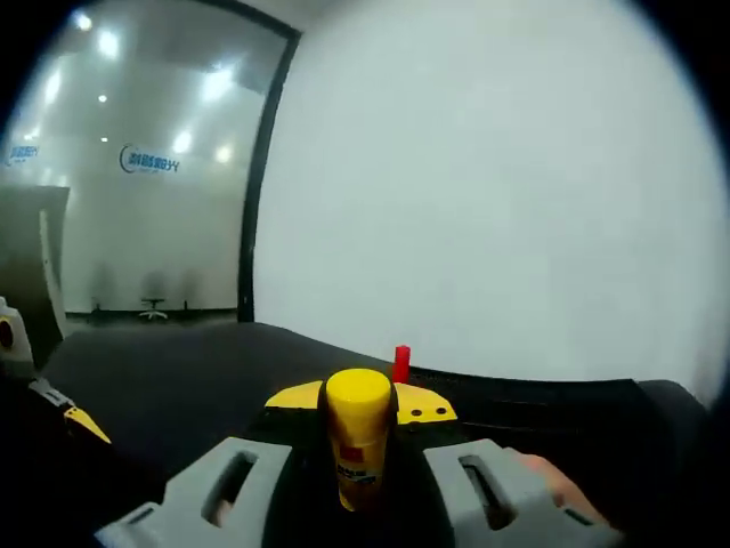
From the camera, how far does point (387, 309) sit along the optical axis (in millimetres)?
495

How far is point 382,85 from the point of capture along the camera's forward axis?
50.7cm

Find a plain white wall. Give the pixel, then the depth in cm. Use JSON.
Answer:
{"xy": [513, 194], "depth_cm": 34.7}

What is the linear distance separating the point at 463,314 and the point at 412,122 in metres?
0.42

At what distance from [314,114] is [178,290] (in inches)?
28.67

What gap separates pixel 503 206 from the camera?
360 mm

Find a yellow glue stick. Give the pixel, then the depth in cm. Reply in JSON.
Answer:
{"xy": [359, 437], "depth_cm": 9.1}

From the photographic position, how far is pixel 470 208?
396 millimetres

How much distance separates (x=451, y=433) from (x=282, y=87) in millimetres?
1233

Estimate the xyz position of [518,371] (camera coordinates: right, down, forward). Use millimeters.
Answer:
(272, 172, 334)

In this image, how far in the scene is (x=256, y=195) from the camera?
80.4 centimetres

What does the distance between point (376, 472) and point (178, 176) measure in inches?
35.24

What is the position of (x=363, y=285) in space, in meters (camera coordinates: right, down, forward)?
(0.001, 0.028, 0.531)

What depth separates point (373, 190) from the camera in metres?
0.52

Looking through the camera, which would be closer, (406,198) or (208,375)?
(208,375)

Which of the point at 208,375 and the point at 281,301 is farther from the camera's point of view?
the point at 281,301

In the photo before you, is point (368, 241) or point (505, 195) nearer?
point (505, 195)

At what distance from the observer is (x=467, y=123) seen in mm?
389

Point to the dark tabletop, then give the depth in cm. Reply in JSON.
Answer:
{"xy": [171, 388], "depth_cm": 23.8}

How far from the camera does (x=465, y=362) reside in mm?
395
